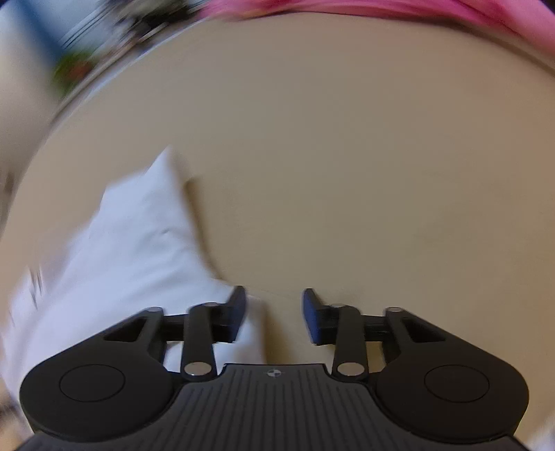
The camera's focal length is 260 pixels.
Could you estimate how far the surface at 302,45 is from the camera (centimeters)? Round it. 42 cm
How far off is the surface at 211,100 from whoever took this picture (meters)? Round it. 0.38 m
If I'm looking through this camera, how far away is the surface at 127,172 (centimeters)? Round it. 34 cm
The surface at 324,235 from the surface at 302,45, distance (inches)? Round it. 17 in
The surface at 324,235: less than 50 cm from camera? yes
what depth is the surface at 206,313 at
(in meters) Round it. 0.09 m
